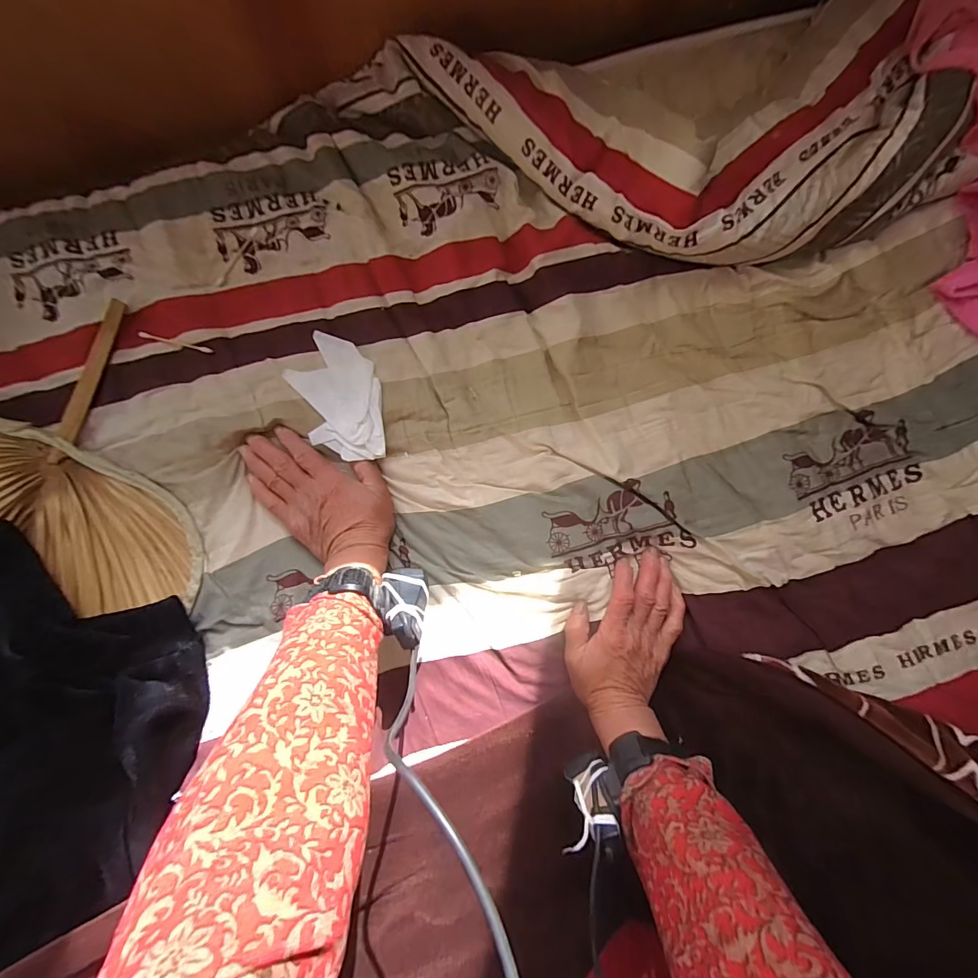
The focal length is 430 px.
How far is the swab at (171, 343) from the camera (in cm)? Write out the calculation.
Opposite edges: (137, 334), (214, 353)
Physical size ≈ 7.9 cm
Size in the image = √((214 - 137)² + (353 - 334)²) = 79 px
Distance = focal length × physical size / size in the image = 430 × 7.9 / 79 = 43.0 cm
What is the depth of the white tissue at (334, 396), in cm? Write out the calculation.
Opposite edges: (314, 331), (368, 460)
Physical size ≈ 14.4 cm
Size in the image = √((368 - 314)² + (460 - 331)²) = 140 px
Distance = focal length × physical size / size in the image = 430 × 14.4 / 140 = 44.2 cm
